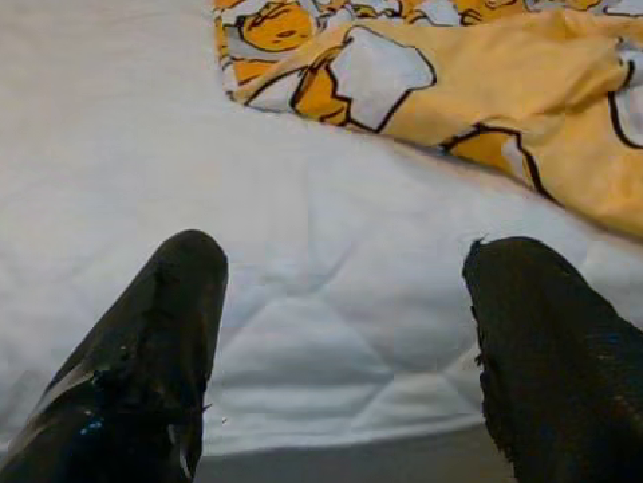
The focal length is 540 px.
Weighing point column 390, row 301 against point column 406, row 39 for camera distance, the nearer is point column 390, row 301.
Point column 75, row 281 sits 0.409 metres from the camera.
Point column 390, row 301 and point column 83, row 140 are 0.348 metres apart.
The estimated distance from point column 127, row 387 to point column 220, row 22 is 0.777 metres.
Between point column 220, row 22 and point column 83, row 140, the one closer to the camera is point column 83, row 140.
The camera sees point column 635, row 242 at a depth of 0.436 metres.
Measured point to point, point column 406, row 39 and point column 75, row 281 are 0.411 metres apart.
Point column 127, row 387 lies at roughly 0.063 metres from the camera.
